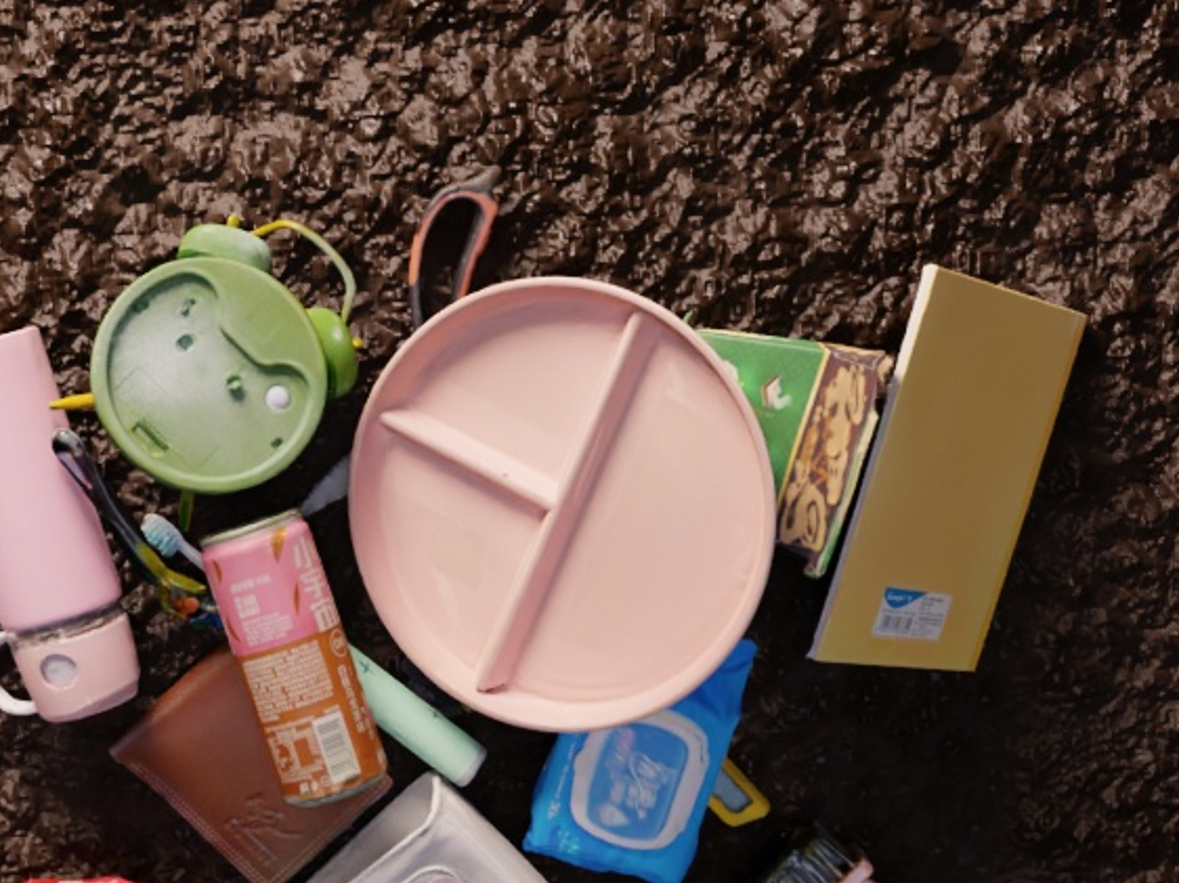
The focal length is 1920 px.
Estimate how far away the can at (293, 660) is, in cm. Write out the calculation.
Edge pixels: (250, 524), (340, 801)
True size across the line of sight ≈ 15.0 cm
Size in the image = sqrt((340 - 250)^2 + (801 - 524)^2) = 291 px
Distance from the camera = focal length * true size / size in the image = 1920 * 15.0 / 291 = 99.0 cm
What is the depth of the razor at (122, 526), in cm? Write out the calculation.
Edge pixels: (54, 435), (214, 626)
True size across the line of sight ≈ 12.8 cm
Size in the image = sqrt((214 - 54)^2 + (626 - 435)^2) = 249 px
Distance from the camera = focal length * true size / size in the image = 1920 * 12.8 / 249 = 98.7 cm
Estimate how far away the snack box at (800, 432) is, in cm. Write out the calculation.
Edge pixels: (808, 339), (808, 576)
True size across the line of sight ≈ 12.3 cm
Size in the image = 576 - 339 = 237 px
Distance from the camera = focal length * true size / size in the image = 1920 * 12.3 / 237 = 99.6 cm
